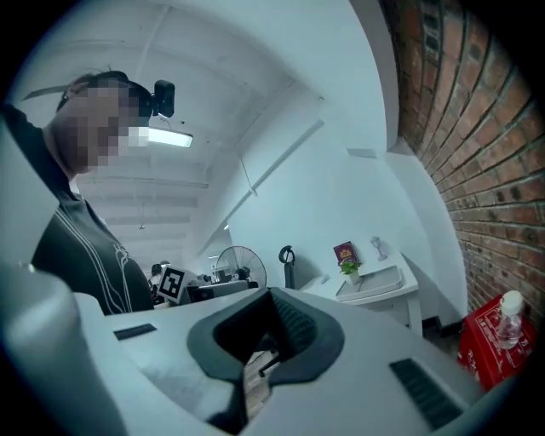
What depth would a depth sensor at the camera report for the grey tray near (379, 282) in feet? Number only.
Answer:
1.5
What depth would a depth sensor at the camera report for the potted flower near (349, 268) in feet? Number only.
Answer:
1.9
What depth would a depth sensor at the camera report for the point at (348, 183) in feet? Number only.
Answer:
3.2
What depth would a depth sensor at the camera report for the point at (175, 177) in feet? Number only.
Answer:
8.0
What depth would a depth sensor at the camera report for the point at (208, 206) in feet? Number only.
Answer:
9.9
What depth would a depth sensor at the camera report for the point at (228, 167) in feet? Number only.
Answer:
7.5
Between the potted flower near (349, 268) and the grey tray near (379, 282), how far is it in feet? Number only.
Answer:
0.5
How far from the point at (310, 174) is the point at (228, 167) in feet? Number only.
Answer:
5.6
